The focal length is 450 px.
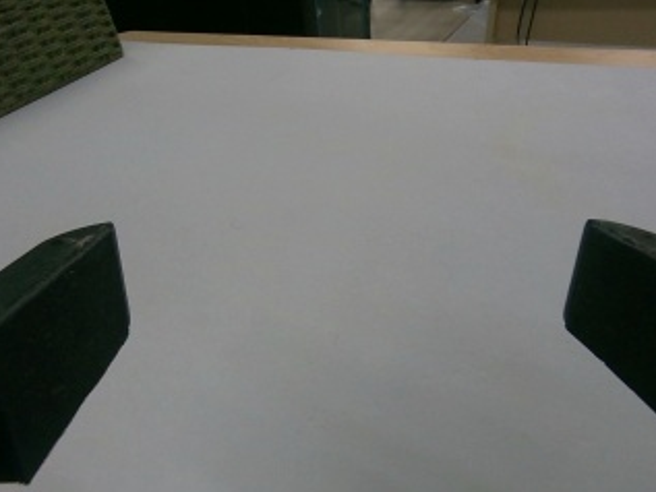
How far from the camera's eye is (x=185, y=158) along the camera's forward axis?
1.093ft

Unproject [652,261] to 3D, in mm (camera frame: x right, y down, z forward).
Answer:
(52, 3, 74)

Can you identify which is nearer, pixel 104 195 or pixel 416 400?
pixel 416 400

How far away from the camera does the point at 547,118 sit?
31.8 cm

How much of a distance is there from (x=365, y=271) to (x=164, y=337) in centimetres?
10.0

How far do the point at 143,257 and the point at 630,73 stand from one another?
38.2 cm

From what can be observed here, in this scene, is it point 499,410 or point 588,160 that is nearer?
point 499,410

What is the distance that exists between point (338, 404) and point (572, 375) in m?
0.088

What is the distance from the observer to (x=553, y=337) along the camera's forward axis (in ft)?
0.600

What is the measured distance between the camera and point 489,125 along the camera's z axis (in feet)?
1.048

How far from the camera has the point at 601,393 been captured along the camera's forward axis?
6.40 inches

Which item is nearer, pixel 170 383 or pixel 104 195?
pixel 170 383

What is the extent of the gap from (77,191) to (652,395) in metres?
0.338

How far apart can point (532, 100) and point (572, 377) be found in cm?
24.2

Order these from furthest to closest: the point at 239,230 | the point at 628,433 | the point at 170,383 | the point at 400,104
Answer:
the point at 400,104, the point at 239,230, the point at 170,383, the point at 628,433

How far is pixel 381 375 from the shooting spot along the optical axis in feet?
0.586

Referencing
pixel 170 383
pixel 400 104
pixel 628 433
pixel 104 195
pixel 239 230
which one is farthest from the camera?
pixel 400 104

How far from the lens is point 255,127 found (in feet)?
1.183

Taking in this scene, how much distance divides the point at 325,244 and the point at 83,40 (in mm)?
441

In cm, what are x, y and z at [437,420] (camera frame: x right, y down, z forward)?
(3.9, 6.3, 16.2)

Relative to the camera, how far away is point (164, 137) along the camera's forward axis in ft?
1.191

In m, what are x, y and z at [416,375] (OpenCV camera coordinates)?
(0.035, 0.051, 0.177)

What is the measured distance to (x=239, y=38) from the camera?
0.622m
